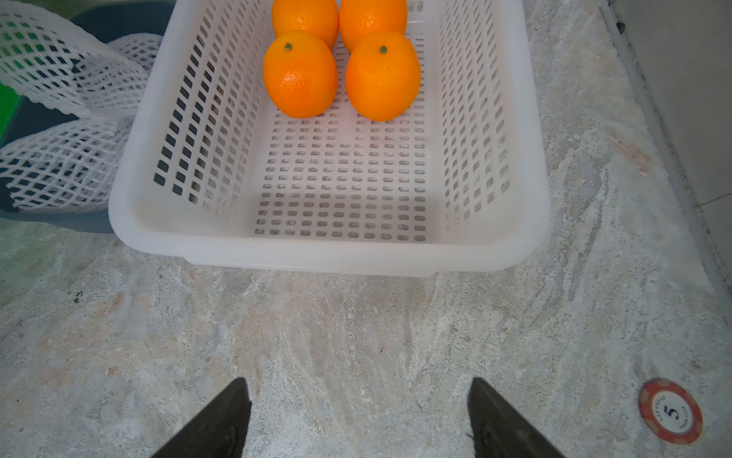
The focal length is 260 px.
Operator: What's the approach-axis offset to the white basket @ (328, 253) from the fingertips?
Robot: About 2.7 inches along the axis.
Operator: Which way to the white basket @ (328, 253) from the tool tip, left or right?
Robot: Going by the photo, left.
